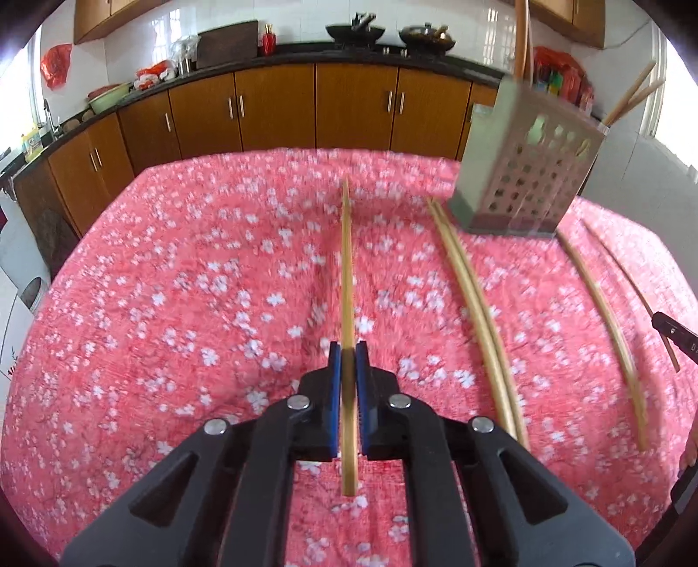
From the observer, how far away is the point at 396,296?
173mm

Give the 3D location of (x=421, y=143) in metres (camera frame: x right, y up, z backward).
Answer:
(0.383, 0.740, -1.228)

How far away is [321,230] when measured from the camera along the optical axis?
0.700ft

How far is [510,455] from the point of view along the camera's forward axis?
0.046 m

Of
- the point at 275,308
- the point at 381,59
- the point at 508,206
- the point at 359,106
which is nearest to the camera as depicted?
the point at 275,308

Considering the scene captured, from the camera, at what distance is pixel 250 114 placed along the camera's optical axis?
1.051 m

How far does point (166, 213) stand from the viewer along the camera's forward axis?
0.754 ft

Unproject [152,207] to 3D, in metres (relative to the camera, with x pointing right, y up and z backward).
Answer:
(-0.222, 0.088, -0.237)

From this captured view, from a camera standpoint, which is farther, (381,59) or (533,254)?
(381,59)

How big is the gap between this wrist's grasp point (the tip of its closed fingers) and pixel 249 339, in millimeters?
59

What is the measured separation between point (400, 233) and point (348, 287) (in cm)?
9.0

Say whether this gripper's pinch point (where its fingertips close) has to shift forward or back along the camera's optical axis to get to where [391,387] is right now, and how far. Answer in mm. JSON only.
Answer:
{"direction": "back", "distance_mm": 46}

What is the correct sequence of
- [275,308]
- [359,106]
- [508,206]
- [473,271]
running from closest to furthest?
1. [275,308]
2. [473,271]
3. [508,206]
4. [359,106]

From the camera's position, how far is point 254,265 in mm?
185

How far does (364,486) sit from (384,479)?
0.010m

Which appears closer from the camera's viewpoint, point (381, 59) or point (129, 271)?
point (129, 271)

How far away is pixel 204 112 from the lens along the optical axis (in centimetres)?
99.5

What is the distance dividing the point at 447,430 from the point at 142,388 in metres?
0.162

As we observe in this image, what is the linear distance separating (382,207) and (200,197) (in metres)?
0.193

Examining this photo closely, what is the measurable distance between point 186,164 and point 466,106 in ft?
4.390

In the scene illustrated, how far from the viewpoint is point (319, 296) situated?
0.170 meters

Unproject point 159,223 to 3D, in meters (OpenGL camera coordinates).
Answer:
(-0.193, 0.063, -0.219)

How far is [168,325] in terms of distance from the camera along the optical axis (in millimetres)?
147

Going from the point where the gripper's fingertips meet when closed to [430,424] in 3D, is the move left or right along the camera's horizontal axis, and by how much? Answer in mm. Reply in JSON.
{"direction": "right", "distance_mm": 22}

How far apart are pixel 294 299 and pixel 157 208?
0.707ft

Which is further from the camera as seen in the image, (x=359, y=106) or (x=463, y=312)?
(x=359, y=106)

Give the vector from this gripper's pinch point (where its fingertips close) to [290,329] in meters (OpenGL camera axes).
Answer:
(-0.033, 0.009, -0.022)
